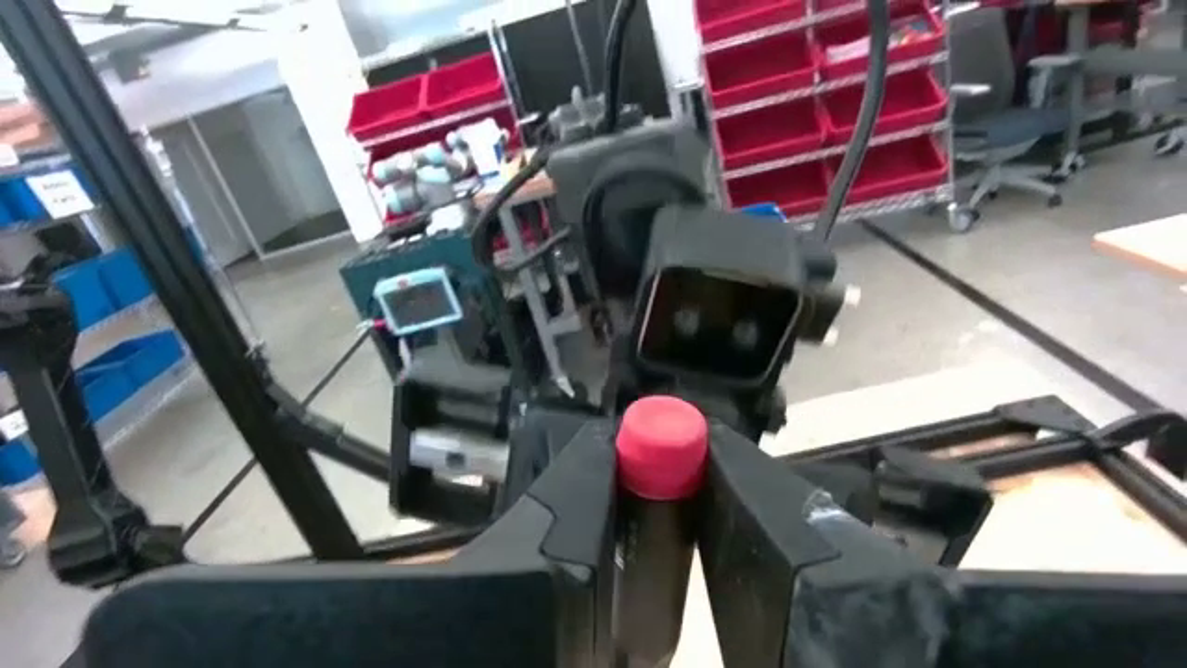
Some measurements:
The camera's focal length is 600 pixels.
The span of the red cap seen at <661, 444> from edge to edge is 1.4cm.
